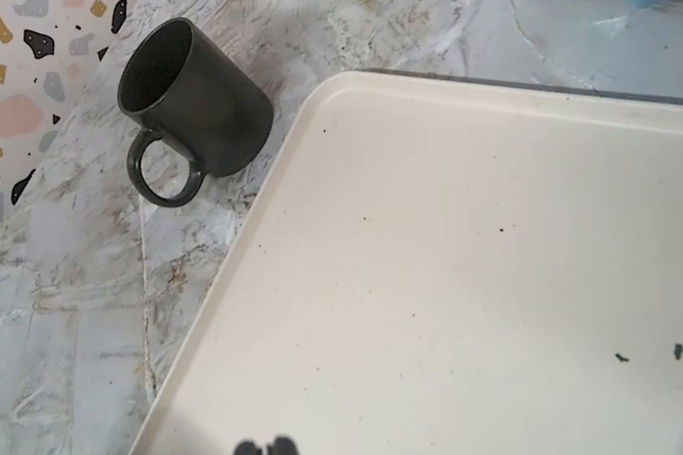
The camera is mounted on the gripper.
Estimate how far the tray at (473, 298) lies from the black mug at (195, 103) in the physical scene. about 0.219 meters
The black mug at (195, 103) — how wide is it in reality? about 0.116 meters
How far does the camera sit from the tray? about 0.295 meters
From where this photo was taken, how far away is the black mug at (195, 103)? about 0.409 meters
